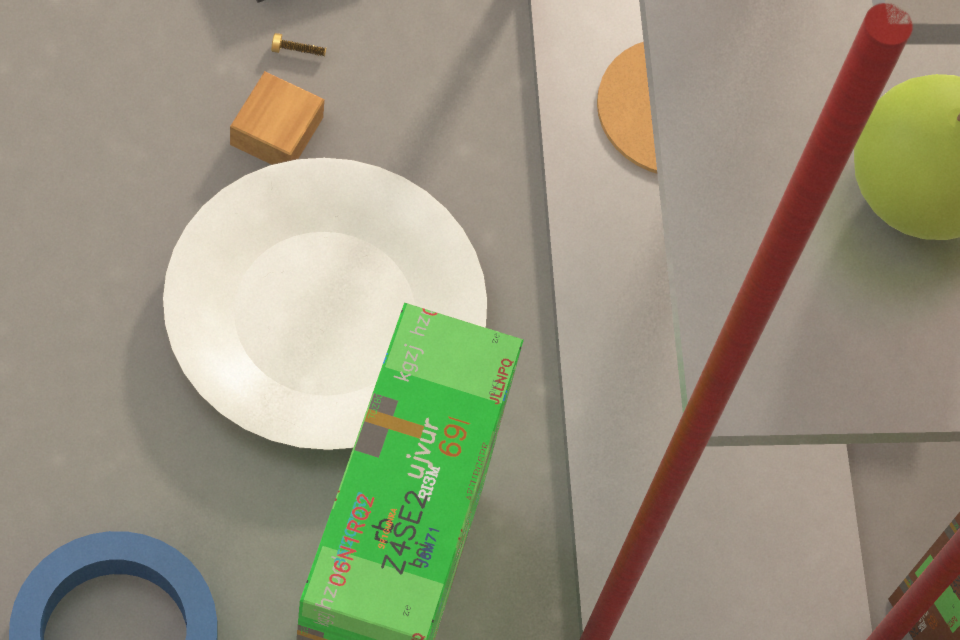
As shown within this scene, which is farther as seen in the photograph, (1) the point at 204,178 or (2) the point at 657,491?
(1) the point at 204,178

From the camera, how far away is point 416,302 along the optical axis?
1313 mm

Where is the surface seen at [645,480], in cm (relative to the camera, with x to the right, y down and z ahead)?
(9.2, 8.9, 127.3)

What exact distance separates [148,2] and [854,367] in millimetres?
595

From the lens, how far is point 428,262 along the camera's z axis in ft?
4.32

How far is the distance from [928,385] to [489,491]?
36.7cm

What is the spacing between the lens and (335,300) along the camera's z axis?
1.31 metres

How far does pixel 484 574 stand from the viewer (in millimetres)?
1252

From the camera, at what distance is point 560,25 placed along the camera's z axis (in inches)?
54.93

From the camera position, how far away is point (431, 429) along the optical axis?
1.06m

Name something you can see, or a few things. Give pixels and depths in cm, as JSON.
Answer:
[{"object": "plate", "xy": [310, 292], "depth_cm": 131.0}, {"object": "block", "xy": [276, 120], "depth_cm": 133.3}]

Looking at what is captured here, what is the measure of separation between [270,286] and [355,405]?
9.0 cm

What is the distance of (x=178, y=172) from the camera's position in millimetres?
1339

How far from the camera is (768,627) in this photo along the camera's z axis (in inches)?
48.93

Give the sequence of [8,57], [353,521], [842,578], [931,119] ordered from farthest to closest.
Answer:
1. [8,57]
2. [842,578]
3. [353,521]
4. [931,119]

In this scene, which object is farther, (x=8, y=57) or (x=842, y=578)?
(x=8, y=57)

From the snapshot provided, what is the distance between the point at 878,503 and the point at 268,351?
35.6 cm

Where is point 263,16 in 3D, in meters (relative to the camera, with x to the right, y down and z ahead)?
(-0.132, -0.185, 1.390)
